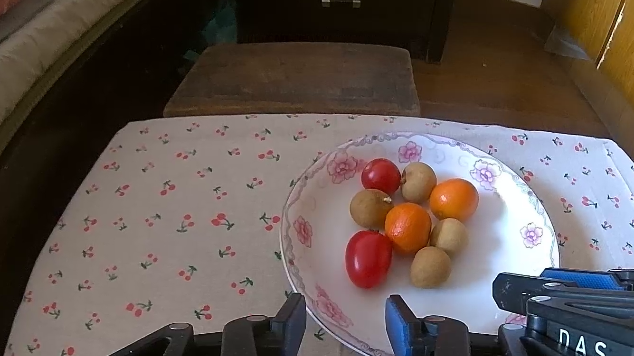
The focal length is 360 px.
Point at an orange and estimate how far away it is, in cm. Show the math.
Location: (408, 222)
Endpoints: (407, 203), (407, 254)
Apparent size = 254 - 203 = 51 px
Real size ~ 3.3 cm
Distance = focal length * real size / apparent size = 360 * 3.3 / 51 = 23.3 cm
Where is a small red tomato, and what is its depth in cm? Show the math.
Location: (368, 250)
Endpoints: (368, 230), (368, 288)
Apparent size = 288 - 230 = 58 px
Real size ~ 3.6 cm
Distance = focal length * real size / apparent size = 360 * 3.6 / 58 = 22.3 cm
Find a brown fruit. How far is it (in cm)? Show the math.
Location: (368, 207)
Endpoints: (351, 200), (386, 215)
Apparent size = sqrt((386 - 351)**2 + (215 - 200)**2) = 38 px
Real size ~ 2.6 cm
Distance = focal length * real size / apparent size = 360 * 2.6 / 38 = 24.6 cm
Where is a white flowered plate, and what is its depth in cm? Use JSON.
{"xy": [511, 228], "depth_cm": 24.7}
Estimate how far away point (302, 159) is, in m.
0.306
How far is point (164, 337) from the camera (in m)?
0.086
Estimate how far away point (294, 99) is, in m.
0.352
